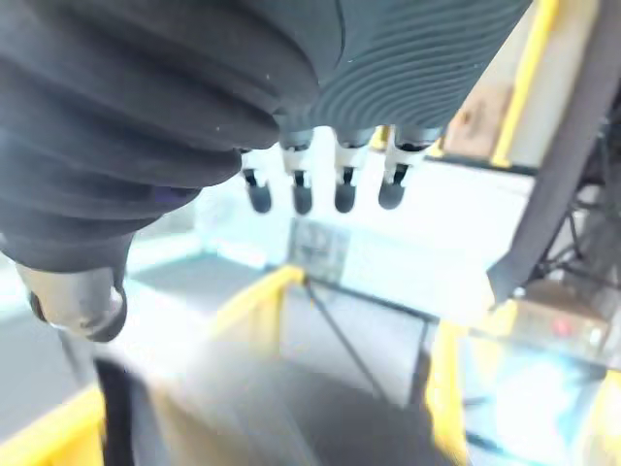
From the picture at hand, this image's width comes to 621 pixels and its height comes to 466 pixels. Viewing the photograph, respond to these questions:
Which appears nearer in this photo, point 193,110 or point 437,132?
point 193,110

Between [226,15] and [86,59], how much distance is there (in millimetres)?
32

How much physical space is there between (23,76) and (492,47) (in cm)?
13.7

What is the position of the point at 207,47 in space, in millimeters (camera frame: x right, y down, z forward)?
(-22, -47, 69)

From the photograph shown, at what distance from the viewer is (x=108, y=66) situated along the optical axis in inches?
2.45

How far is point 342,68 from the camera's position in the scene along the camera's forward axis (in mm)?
114

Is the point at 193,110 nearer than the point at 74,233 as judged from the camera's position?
Yes

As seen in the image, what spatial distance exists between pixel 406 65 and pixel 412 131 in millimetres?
45

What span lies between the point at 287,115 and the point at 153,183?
0.232 ft

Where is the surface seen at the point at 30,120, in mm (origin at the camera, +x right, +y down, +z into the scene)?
(-63, -29, 68)

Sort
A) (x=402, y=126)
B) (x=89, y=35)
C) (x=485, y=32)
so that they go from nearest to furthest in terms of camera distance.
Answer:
(x=89, y=35)
(x=485, y=32)
(x=402, y=126)

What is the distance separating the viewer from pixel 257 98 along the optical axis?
90mm

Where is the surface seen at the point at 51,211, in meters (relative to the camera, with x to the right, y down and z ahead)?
(-0.088, -0.012, 0.103)

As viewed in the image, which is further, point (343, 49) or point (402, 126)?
point (402, 126)

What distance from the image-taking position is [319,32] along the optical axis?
0.282ft

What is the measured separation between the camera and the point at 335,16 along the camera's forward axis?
8.6 cm

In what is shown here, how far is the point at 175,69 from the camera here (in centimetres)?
7.0

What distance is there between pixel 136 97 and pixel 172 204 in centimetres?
5.6

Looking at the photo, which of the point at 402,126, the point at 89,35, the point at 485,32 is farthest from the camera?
the point at 402,126

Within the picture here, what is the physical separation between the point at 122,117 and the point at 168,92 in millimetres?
15

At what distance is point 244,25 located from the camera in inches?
2.80

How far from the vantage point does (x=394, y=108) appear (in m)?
0.13

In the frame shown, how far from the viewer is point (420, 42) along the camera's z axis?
9.5cm
